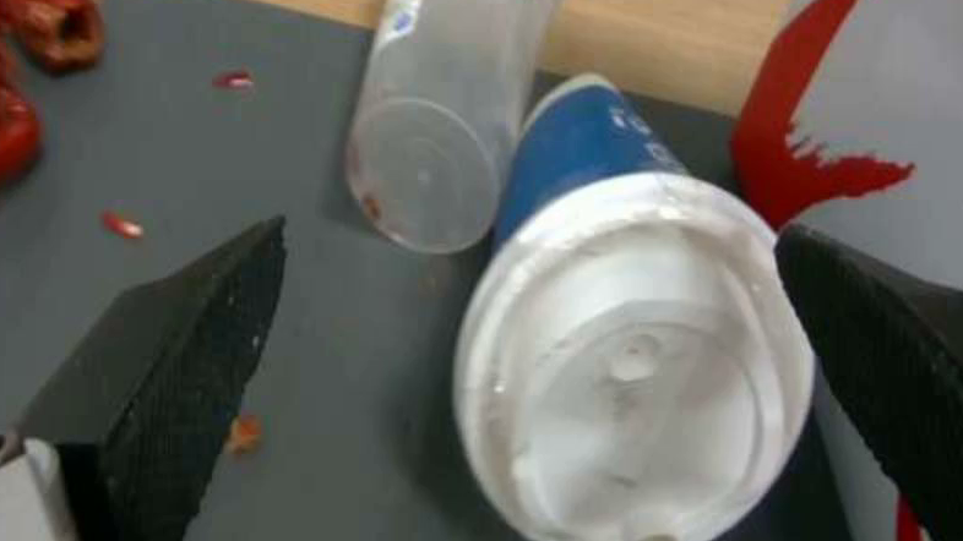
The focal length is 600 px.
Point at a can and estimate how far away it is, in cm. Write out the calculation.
Pixel: (637, 364)
Edges: (479, 284), (811, 390)
Span in pixels = sqrt((811 - 479)^2 + (390 - 284)^2) = 349 px
True span: about 8.1 cm
Depth = focal length * true span / span in pixels = 600 * 8.1 / 349 = 13.9 cm
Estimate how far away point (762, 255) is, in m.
0.134
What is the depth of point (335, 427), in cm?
18.6
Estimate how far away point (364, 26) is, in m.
0.336
